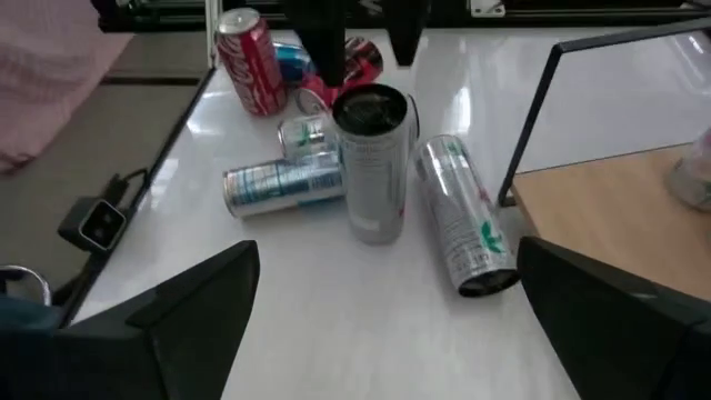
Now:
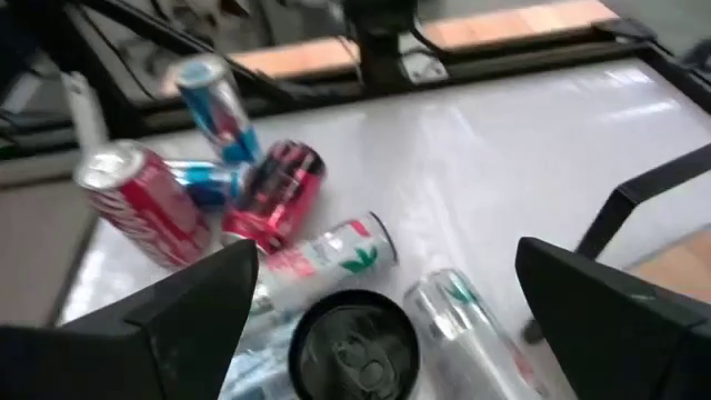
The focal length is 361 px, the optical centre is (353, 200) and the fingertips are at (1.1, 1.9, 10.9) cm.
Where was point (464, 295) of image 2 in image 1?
[457, 150]
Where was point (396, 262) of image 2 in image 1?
[417, 137]
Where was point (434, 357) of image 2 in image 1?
[426, 185]
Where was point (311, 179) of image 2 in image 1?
[371, 69]
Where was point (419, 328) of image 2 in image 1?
[420, 168]
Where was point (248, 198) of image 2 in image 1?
[321, 70]
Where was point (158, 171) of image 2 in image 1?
[265, 33]
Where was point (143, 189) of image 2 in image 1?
[254, 42]
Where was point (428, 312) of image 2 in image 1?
[429, 156]
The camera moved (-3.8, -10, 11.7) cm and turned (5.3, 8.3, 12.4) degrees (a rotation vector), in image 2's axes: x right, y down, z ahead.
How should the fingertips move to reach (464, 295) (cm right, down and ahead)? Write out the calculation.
Match in image 1: (457, 150)
Lens distortion: small
Corrected for the turn = (457, 150) rotated by (-5.3, -8.3, -12.4) degrees = (393, 170)
Shift in y = 170 − 295 = -125 px
Pixels from centre = 170 − 200 = -30 px
Depth = (focal length × move down − pixels from centre × move ahead) ÷ shift = (361 × (-10) − (-30) × 11.7) ÷ (-125) = (-3610 − (-351)) ÷ (-125) = -3259 ÷ (-125) = 26.1 cm
Right of the camera = (x − centre x) × depth ÷ focal length = (464 − 353) × 26.1 ÷ 361 = 8.0 cm
Down from the camera = (y − centre y) × depth ÷ focal length = (295 − 200) × 26.1 ÷ 361 = 6.9 cm
From the fingertips = (right, down, depth) − fingertips = (8.0, 6.9, 26.1) − (1.1, 1.9, 10.9) = (6.9, 5.0, 15.2) cm
Between the fingers? no
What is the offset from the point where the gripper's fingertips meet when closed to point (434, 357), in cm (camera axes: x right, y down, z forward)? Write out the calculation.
Match in image 1: (426, 185)
Lens distortion: small
Corrected for the turn = (426, 185) rotated by (-5.3, -8.3, -12.4) degrees = (372, 209)
Shift in y = 209 − 357 = -148 px
Pixels from centre = 209 − 200 = 9 px
Depth = (focal length × move down − pixels from centre × move ahead) ÷ shift = (361 × (-10) − 9 × 11.7) ÷ (-148) = (-3610 − 105.3) ÷ (-148) = -3715.3 ÷ (-148) = 25.1 cm
Right of the camera = (x − centre x) × depth ÷ focal length = (434 − 353) × 25.1 ÷ 361 = 5.6 cm
Down from the camera = (y − centre y) × depth ÷ focal length = (357 − 200) × 25.1 ÷ 361 = 10.9 cm
From the fingertips = (right, down, depth) − fingertips = (5.6, 10.9, 25.1) − (1.1, 1.9, 10.9) = (4.5, 9.0, 14.2) cm
Between the fingers? no
